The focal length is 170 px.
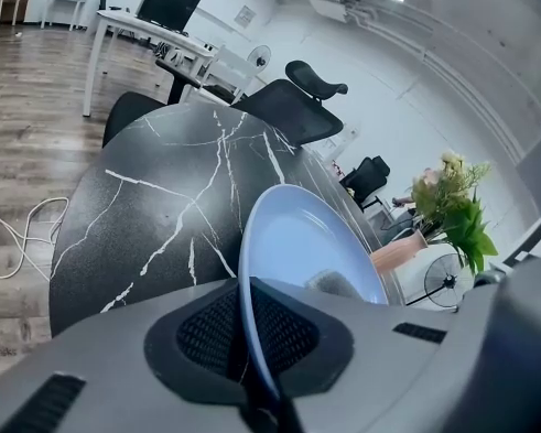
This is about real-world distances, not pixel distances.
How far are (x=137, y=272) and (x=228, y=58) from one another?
1448 mm

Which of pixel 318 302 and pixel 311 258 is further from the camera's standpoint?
pixel 311 258

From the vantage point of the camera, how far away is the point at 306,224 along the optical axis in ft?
0.684

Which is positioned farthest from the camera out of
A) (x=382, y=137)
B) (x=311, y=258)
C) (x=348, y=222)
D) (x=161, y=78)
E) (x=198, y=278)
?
(x=382, y=137)

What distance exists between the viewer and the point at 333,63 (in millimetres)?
2395

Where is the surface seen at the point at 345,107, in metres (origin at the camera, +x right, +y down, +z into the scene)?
(1.373, -1.832, 2.484)

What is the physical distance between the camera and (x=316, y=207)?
0.727 feet

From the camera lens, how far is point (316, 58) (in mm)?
2528

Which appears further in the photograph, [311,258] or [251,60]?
[251,60]

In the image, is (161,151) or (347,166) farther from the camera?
(347,166)

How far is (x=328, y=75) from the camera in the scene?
2495 mm

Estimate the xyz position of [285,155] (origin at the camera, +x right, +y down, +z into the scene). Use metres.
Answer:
(0.040, -0.144, 0.384)

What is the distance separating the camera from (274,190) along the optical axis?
0.528ft

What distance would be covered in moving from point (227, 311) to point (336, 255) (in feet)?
0.575

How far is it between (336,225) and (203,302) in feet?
0.685

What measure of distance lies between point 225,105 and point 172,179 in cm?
148.9

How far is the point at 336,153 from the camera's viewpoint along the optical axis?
256.2 cm

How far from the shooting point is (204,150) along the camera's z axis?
17.8cm

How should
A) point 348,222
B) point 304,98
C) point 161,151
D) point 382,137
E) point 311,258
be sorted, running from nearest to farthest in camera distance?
point 161,151, point 311,258, point 348,222, point 304,98, point 382,137

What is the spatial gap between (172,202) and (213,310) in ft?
0.277

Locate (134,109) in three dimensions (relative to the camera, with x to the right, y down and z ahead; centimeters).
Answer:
(-50.5, -40.4, 42.2)

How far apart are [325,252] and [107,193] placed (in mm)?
228

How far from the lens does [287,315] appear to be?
80mm
